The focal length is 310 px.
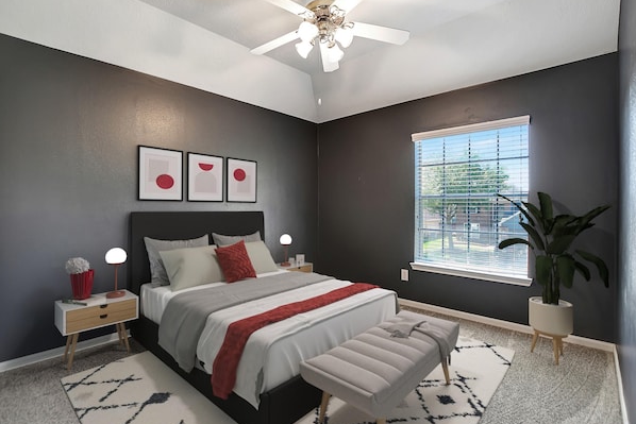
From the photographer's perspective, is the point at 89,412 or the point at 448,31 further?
the point at 448,31

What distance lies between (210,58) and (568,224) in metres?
3.95

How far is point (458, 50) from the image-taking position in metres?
3.35

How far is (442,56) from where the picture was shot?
3473 mm

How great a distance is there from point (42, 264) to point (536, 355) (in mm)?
4441

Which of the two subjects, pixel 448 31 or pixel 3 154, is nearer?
pixel 3 154

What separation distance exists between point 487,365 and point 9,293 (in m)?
4.03

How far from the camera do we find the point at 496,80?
3515 millimetres

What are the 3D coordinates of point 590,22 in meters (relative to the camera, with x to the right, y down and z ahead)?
(2.34, -1.63, 2.70)

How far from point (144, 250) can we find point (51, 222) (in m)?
0.81

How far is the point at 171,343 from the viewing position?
2432 millimetres

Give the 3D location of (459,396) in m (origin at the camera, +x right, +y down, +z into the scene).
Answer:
(1.01, 1.31, 2.27)

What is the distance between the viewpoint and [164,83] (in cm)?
344

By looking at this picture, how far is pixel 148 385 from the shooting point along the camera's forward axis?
237cm

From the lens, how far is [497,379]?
248cm

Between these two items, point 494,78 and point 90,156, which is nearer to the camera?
point 90,156

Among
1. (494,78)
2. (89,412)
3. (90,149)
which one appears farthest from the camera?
(494,78)

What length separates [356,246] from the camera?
4868 mm

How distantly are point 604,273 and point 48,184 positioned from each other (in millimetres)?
4839

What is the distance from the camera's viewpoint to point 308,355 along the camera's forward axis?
206cm

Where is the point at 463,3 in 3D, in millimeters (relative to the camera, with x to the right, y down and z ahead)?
(1301, -1872, 2804)

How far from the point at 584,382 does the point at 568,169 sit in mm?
1876

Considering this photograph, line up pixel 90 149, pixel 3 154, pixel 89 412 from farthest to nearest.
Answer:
pixel 90 149 > pixel 3 154 > pixel 89 412
